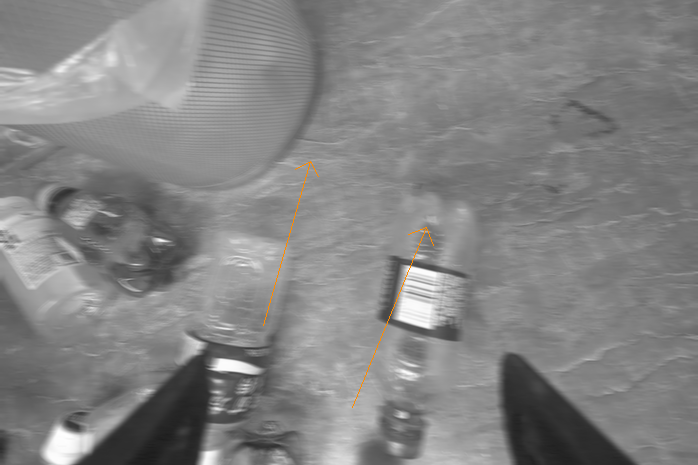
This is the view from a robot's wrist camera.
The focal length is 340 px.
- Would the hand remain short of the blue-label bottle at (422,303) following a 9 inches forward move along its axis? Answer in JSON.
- {"result": false}
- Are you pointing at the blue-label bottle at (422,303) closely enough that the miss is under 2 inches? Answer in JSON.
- {"result": false}
